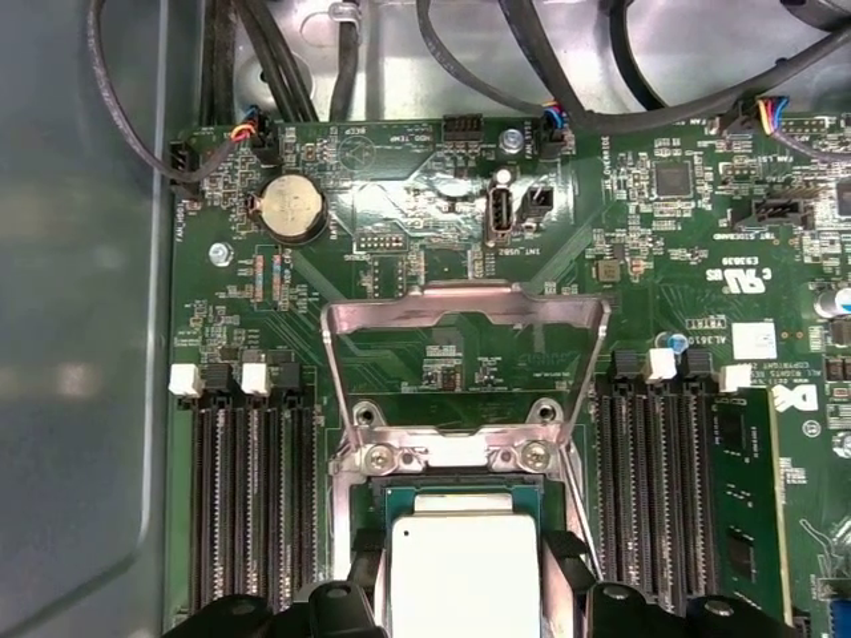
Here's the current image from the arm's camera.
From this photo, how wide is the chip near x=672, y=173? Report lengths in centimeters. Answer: 1.1 cm
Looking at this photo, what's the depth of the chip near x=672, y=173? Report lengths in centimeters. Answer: 16.9 cm
